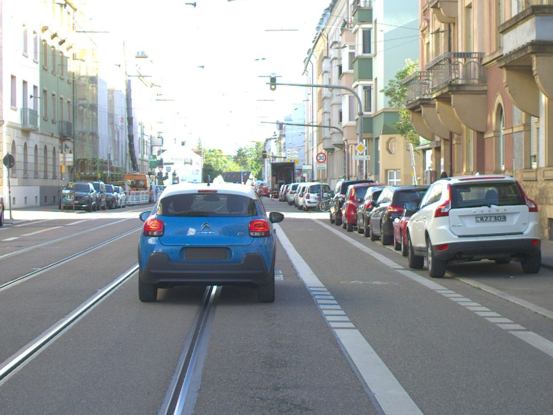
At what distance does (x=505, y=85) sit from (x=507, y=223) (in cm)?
1892

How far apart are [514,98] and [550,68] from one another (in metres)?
9.44

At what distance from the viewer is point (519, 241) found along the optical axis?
2187 centimetres

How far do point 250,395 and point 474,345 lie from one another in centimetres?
375

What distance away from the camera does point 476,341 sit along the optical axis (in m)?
13.3

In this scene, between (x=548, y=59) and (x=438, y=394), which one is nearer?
(x=438, y=394)

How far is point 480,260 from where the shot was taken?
22.7 meters

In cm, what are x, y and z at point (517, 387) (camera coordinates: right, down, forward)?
(184, 136, 1038)

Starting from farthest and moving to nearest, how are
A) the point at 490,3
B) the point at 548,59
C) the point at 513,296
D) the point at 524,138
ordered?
the point at 490,3 > the point at 524,138 > the point at 548,59 > the point at 513,296

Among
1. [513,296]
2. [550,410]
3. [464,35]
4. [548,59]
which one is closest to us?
[550,410]

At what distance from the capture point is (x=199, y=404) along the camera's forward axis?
9.33m

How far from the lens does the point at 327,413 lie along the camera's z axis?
29.5ft

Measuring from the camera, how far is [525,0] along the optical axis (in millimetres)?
36684

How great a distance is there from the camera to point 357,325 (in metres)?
14.7

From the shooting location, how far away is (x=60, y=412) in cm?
893

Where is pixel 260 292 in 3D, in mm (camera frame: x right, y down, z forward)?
(-191, 1006, 16290)

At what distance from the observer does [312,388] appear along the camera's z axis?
10.1 metres

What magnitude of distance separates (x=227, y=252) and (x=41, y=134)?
6493cm

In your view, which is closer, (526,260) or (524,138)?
(526,260)

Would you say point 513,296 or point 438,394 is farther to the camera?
point 513,296

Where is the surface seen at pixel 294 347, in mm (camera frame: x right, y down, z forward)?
(164, 1270, 12431)

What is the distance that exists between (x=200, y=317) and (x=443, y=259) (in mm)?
8133

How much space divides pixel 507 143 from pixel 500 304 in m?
23.0
